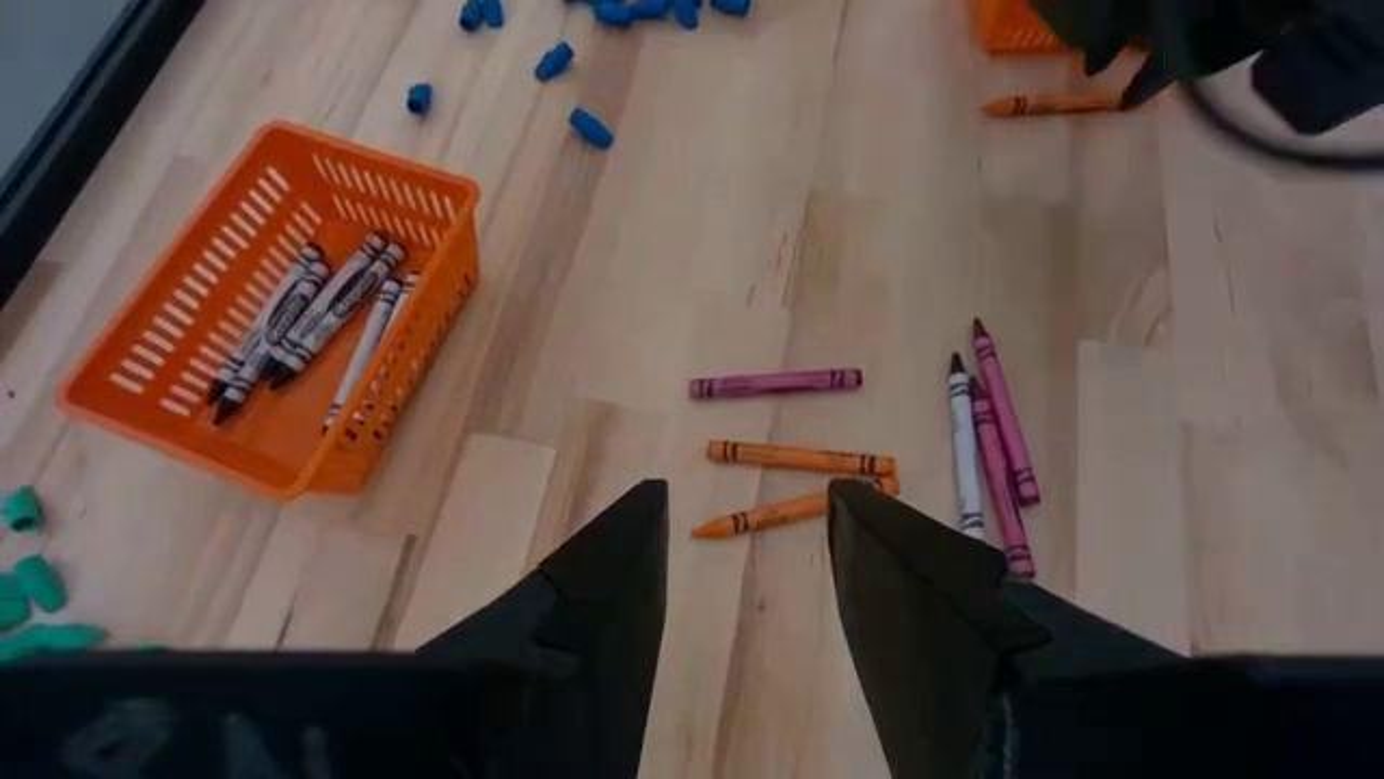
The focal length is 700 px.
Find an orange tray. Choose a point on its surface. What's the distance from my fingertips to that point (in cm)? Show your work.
Where the fingertips would meet: pixel (762, 519), depth ≈ 11.0 cm
Orange tray: pixel (310, 187), depth ≈ 34.0 cm
Forward = object depth − fingertip depth = 34.0 − 11.0 = 23.0 cm
Right of the fingertips ≈ -19.9 cm
Down from the fingertips ≈ -12.1 cm
Total distance = √(forward² + right² + down²) = √(23.0² + (-19.9)² + (-12.1)²) = 32.7 cm
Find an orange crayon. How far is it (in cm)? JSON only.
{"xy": [766, 455], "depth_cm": 31.0}
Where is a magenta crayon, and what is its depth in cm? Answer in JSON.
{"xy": [987, 358], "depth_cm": 32.7}
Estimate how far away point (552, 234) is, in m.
0.36
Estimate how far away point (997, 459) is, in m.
0.31
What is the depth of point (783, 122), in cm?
38.9
